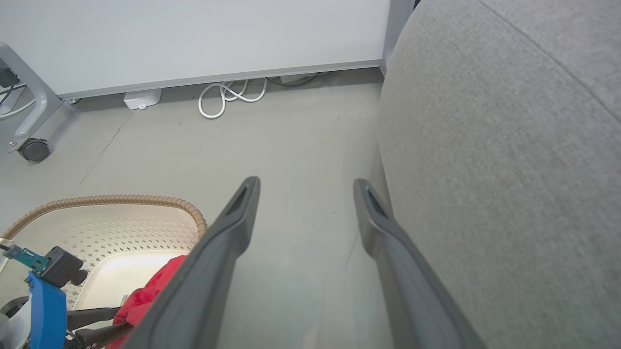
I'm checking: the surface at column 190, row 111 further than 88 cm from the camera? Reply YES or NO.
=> NO
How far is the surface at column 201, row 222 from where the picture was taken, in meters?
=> It's about 0.277 m away.
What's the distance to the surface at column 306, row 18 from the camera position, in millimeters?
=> Somewhere near 524 mm.
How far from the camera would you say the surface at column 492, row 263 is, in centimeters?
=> Somewhere near 12.7 cm.
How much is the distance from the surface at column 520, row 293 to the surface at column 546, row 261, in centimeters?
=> They're about 2.1 cm apart.
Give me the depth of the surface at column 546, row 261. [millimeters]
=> The depth is 99 mm.
